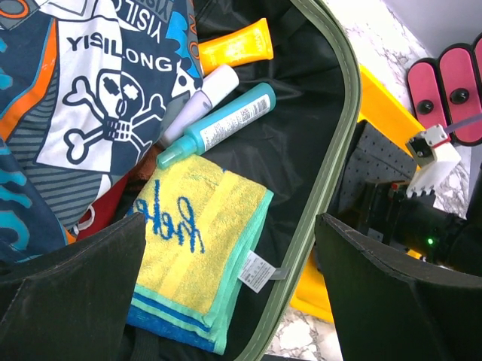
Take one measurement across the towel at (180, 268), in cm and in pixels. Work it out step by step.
Actual size ≈ 17.2 cm
Opposite edges: (160, 335), (214, 164)
Size in pixels = √((214 - 160)² + (335 - 164)²) = 179 px
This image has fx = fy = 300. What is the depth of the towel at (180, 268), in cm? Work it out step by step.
Depth = focal length · actual size / size in pixels = 300 · 17.2 / 179 = 28.8 cm
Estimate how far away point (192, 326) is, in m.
0.257
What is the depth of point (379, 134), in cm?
46.6
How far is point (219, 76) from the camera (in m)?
0.324
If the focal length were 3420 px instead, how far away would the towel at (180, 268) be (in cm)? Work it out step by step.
Depth = focal length · actual size / size in pixels = 3420 · 17.2 / 179 = 328.6 cm
